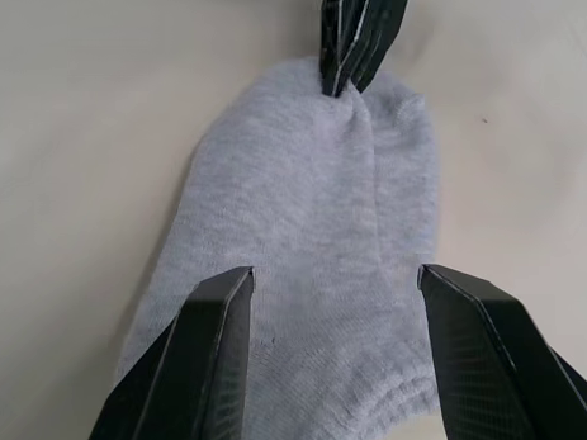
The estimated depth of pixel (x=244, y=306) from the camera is 92 millimetres.
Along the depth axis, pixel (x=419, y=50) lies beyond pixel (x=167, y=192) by 91 millimetres.
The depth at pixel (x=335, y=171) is 186 millimetres.
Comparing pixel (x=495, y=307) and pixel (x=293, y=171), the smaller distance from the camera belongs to pixel (x=495, y=307).
